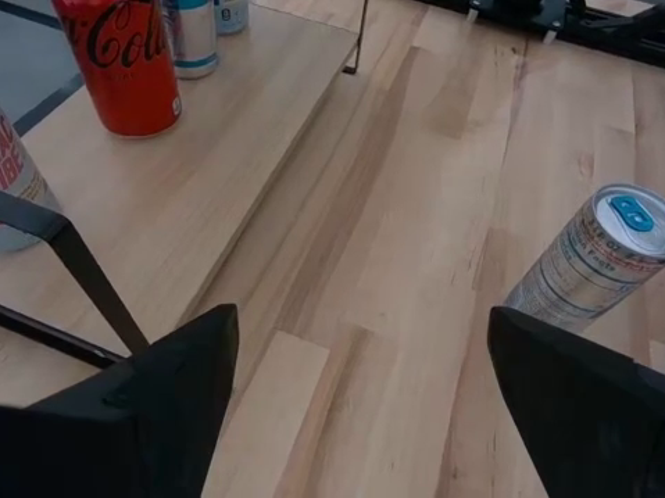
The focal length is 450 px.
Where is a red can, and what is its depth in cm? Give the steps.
Position in the image: (113, 27)
Edges: (81, 71), (170, 51)
Size in pixels = sqrt((170 - 81)^2 + (71 - 51)^2) = 91 px
Real size: about 6.4 cm
Distance = focal length * real size / size in pixels = 450 * 6.4 / 91 = 31.6 cm
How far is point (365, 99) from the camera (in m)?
0.502
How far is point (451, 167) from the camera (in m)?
0.452
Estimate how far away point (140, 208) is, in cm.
32.8
